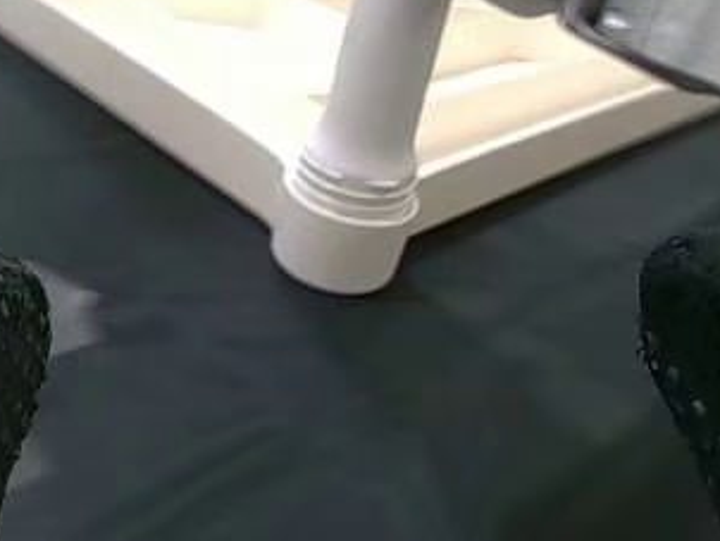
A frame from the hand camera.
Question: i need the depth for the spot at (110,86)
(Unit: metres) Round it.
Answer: 0.44 meters

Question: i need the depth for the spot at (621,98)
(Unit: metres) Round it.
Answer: 0.53 meters

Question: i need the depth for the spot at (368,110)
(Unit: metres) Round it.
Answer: 0.34 meters

